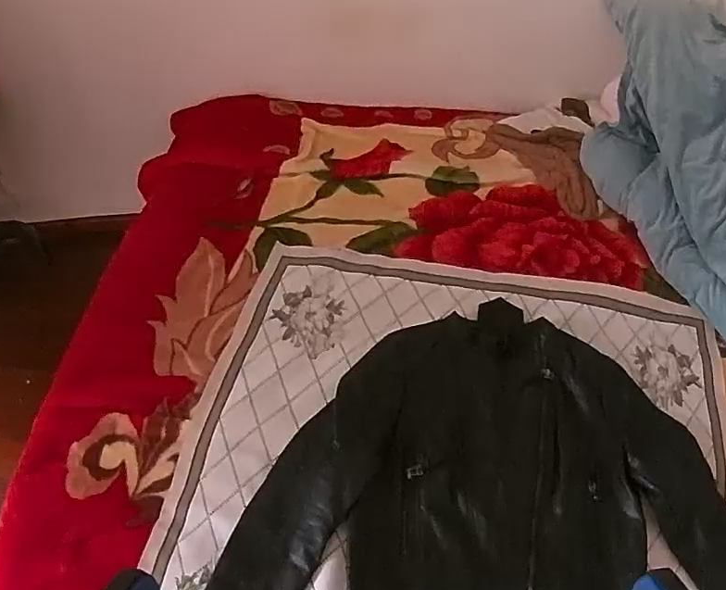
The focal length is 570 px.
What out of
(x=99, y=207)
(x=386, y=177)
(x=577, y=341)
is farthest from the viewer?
(x=99, y=207)

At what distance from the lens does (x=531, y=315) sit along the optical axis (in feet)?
3.147

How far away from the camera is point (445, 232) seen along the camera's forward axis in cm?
111.1

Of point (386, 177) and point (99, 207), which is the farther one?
point (99, 207)

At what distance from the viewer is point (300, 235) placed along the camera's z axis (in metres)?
1.112

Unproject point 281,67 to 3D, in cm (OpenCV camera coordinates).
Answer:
(-22.8, -64.1, 148.8)

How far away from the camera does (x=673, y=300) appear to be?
1.001m

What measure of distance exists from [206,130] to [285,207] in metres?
0.409

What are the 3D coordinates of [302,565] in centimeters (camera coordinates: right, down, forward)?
(-8.2, 34.0, 66.3)

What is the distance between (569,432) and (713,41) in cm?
101.0

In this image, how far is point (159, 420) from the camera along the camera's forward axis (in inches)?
32.77

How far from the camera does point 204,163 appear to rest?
1282 millimetres

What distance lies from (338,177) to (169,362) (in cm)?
56.3

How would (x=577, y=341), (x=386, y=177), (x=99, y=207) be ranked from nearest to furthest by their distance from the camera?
(x=577, y=341) < (x=386, y=177) < (x=99, y=207)

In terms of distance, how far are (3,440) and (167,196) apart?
0.957 meters

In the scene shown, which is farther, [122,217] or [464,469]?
[122,217]

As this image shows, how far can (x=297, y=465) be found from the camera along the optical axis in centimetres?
76.4

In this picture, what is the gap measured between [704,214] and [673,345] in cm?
31.9

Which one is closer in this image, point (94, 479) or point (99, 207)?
point (94, 479)

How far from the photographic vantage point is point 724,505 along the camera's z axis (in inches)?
28.57

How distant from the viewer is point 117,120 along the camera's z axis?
1.639 m

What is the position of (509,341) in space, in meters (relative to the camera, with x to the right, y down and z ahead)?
(0.239, 0.072, 0.904)

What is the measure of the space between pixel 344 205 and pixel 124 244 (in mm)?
462
